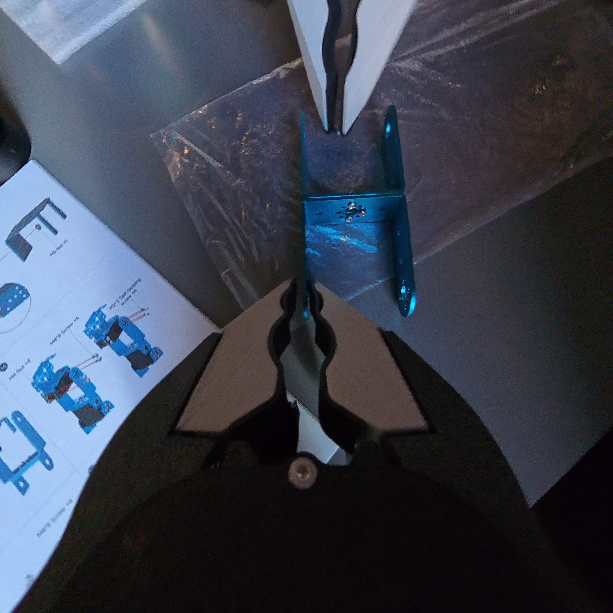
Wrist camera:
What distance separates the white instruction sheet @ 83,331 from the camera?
15.8 cm.

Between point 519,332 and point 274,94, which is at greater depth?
Point 274,94.

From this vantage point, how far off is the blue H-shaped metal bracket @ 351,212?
15.1 cm.

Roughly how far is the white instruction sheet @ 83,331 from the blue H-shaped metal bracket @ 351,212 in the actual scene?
17.9 cm.

